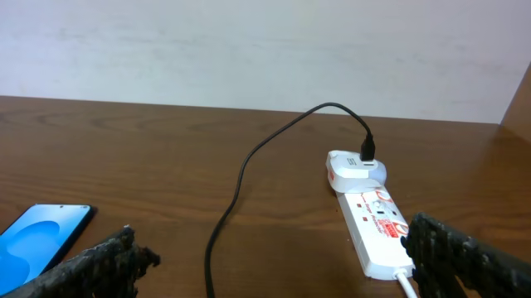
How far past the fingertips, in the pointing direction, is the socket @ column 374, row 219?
About 6.9 in, forward only.
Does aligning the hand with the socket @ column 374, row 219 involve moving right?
Yes.
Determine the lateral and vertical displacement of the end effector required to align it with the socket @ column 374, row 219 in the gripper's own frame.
It's 5.0 in right and 5.2 in down in the gripper's frame.
